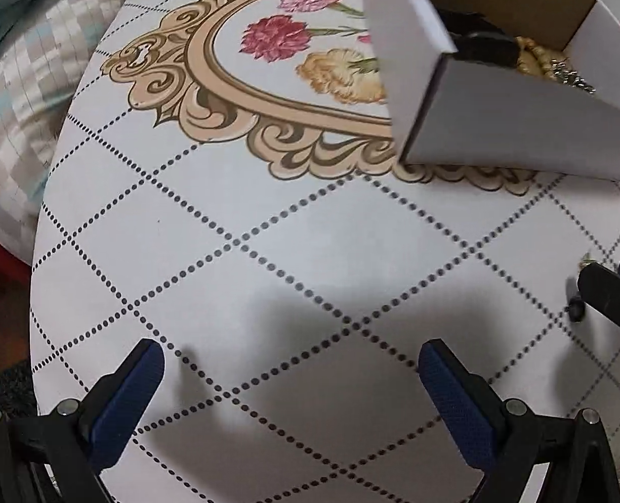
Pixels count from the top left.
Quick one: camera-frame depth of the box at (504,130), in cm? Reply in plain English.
The box at (504,130) sits 10.0 cm from the camera.
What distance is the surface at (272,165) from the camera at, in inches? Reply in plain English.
In camera coordinates, the surface at (272,165) has a depth of 5.5 in.
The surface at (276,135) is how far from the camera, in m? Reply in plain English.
Measured from the camera, the surface at (276,135) is 0.143 m away.
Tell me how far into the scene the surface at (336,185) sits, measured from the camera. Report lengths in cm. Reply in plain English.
In camera coordinates, the surface at (336,185) has a depth of 13.6 cm.
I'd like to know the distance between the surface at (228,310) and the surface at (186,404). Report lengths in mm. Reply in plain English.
The real-world distance between the surface at (228,310) and the surface at (186,404) is approximately 50 mm.
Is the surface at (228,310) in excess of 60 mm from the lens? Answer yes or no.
yes
